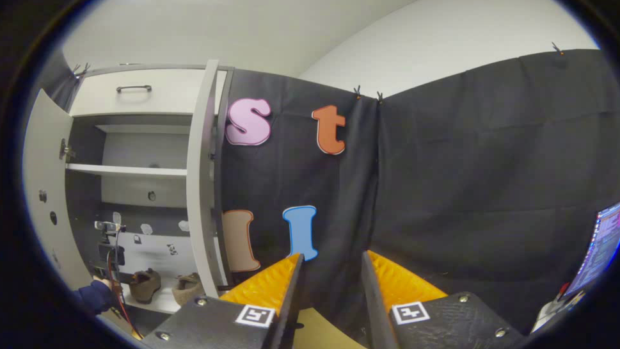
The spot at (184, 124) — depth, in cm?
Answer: 45.8 centimetres
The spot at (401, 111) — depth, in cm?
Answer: 95.3 centimetres
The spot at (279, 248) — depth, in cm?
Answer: 80.1 centimetres
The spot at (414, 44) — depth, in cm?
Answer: 107.8 centimetres
